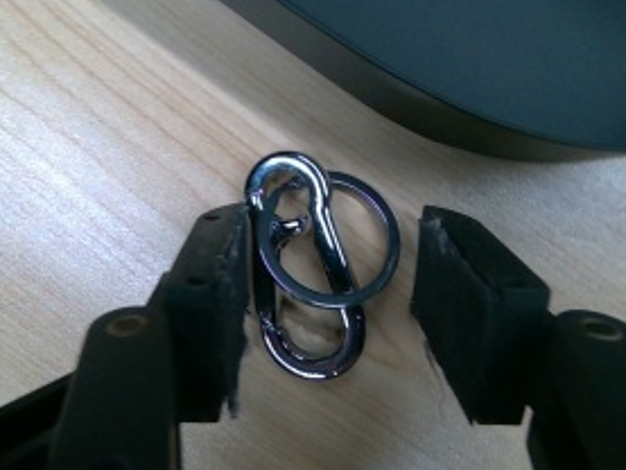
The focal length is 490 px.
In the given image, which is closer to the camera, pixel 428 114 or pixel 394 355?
pixel 428 114

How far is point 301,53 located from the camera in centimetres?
10.2

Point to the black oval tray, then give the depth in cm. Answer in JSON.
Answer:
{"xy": [538, 48], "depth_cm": 10.6}

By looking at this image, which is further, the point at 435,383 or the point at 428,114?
the point at 435,383

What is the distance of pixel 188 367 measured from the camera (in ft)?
0.23

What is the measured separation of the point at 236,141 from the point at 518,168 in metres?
0.06

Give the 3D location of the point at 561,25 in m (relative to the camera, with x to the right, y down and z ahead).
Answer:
(0.053, -0.045, 0.106)

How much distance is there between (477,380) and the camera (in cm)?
7.4

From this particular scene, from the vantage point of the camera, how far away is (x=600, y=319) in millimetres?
70

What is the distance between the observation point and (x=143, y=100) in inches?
4.22

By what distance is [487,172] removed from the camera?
0.359 ft

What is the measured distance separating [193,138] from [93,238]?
32 mm

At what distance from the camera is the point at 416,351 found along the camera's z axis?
0.11m

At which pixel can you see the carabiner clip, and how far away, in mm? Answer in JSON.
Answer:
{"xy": [306, 265], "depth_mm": 109}

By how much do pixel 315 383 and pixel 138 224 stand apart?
0.176 ft

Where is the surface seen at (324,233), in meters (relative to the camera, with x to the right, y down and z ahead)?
(0.002, 0.000, 0.098)

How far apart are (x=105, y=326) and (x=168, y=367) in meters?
0.01

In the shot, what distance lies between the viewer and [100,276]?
110 mm
